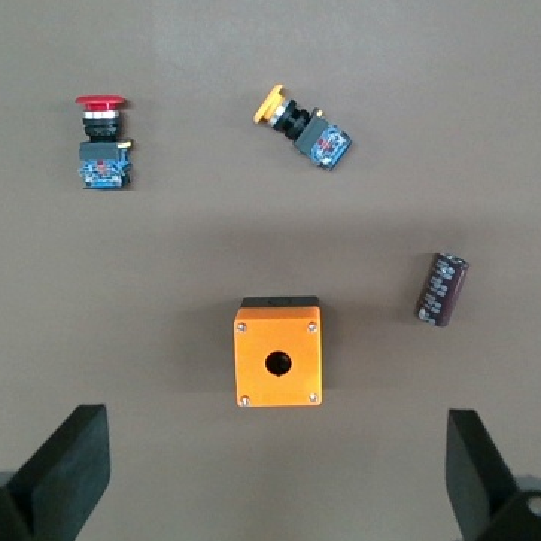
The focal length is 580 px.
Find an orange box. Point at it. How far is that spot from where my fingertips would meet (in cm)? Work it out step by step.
Where the fingertips would meet: pixel (283, 423), depth ≈ 16.4 cm
Orange box: pixel (276, 327), depth ≈ 48.1 cm
Forward = object depth - fingertip depth = 48.1 - 16.4 = 31.7 cm
Right of the fingertips ≈ -2.6 cm
Down from the fingertips ≈ 3.5 cm
Total distance = √(forward² + right² + down²) = √(31.7² + (-2.6)² + 3.5²) = 32.0 cm
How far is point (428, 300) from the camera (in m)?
0.524
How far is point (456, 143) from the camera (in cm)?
51.7
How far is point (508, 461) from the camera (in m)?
0.574
